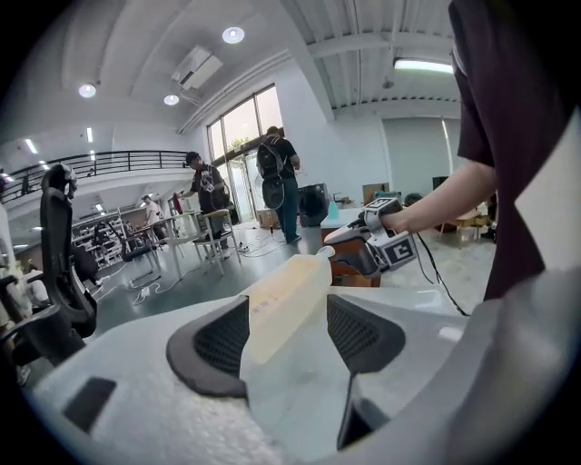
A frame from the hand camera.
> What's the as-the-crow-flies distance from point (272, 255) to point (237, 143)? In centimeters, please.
463.4
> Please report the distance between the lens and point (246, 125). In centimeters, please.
401.4
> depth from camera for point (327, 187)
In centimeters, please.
330.8
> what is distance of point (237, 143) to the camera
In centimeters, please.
435.1
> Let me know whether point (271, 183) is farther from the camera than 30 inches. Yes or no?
Yes.
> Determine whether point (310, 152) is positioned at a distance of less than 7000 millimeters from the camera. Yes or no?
Yes.
